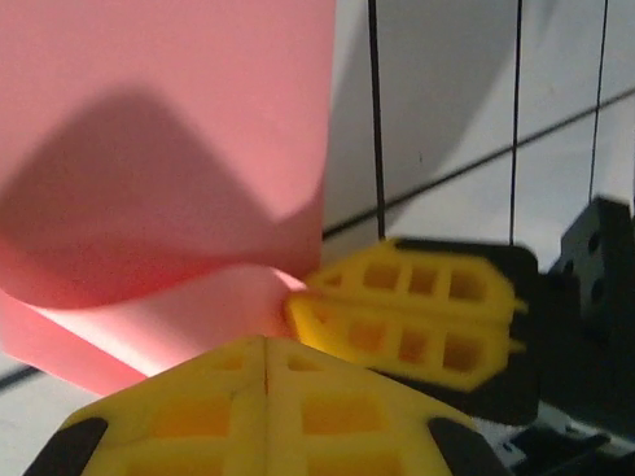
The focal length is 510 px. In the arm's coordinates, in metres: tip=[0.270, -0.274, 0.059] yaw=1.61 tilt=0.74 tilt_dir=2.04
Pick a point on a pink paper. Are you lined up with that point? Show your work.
Pink paper: at (134, 21)
Where the gripper would land, going straight down: (140, 287)
Gap right in the picture ≈ 0.002 m
Gap up in the picture ≈ 0.064 m
Picture right, in the arm's axes = (cos(yaw), sin(yaw)) = (cos(1.61), sin(1.61)) = (-0.039, 0.999)
Picture up, in the arm's axes = (-sin(yaw), cos(yaw)) = (-0.999, -0.039)
Move = gap right · picture right + gap up · picture up = 0.002 · (-0.039, 0.999) + 0.064 · (-0.999, -0.039) = (-0.064, 0.000) m
Target = tip + move = (0.270, -0.274) + (-0.064, 0.000) = (0.206, -0.274) m
Length of the move = √((-0.064)² + 0.000²) = 0.064 m
Lined up (within 0.02 m)? 0.064 ≥ 0.02, so no
